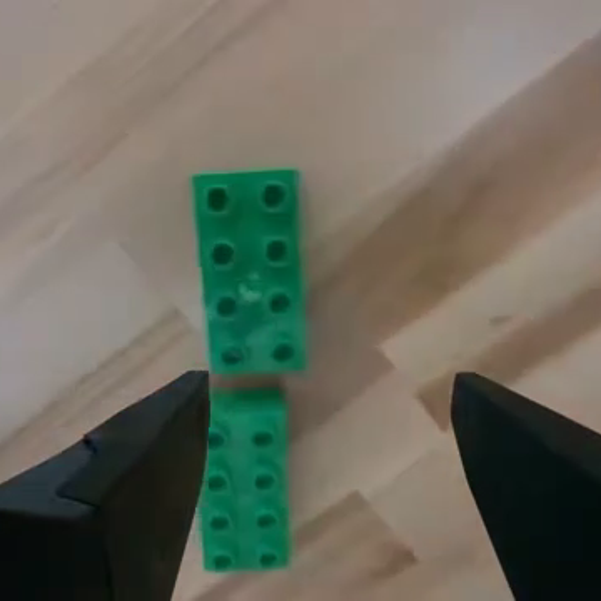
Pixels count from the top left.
Question: I'm curious how wide the green block seen at 246,201 is. In millimetres, please. Tell me briefly.
Answer: 30 millimetres

Question: So how far away from us is the green block seen at 246,201 in this picture (millimetres)? Tell me briefly.
Answer: 161 millimetres from the camera.

Question: What does the green block seen at 246,201 measure lengthwise (millimetres)? Tell me briefly.
Answer: I'd guess 63 millimetres.

